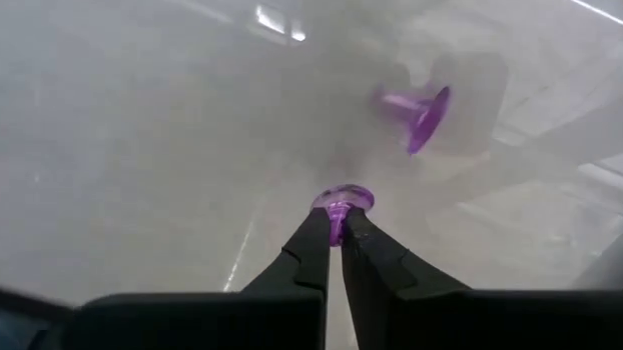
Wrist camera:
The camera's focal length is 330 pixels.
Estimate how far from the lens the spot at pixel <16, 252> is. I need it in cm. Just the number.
15
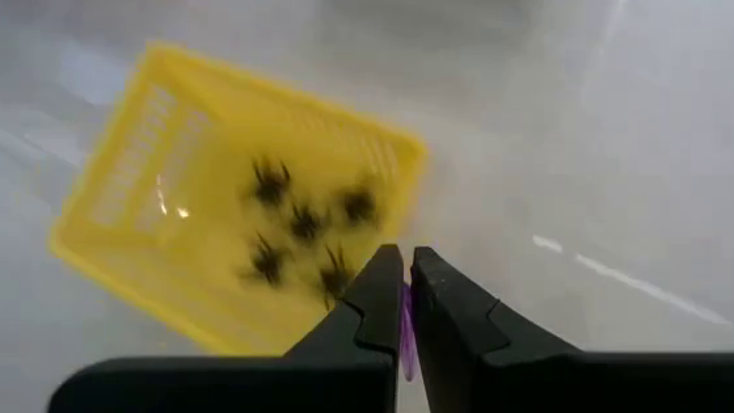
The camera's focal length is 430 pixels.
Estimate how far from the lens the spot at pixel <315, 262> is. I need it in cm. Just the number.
23
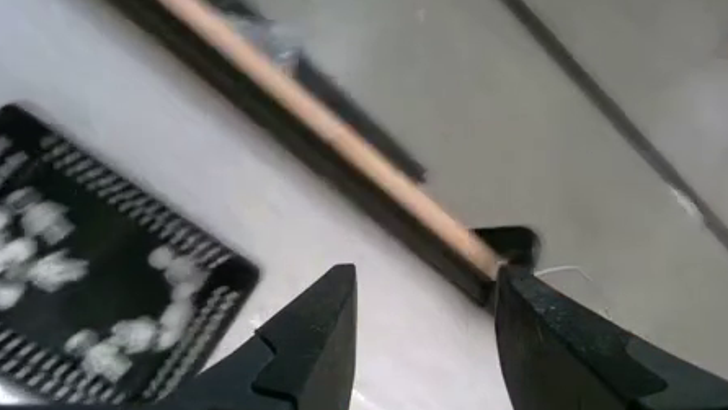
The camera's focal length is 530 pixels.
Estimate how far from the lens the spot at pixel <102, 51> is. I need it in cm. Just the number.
34
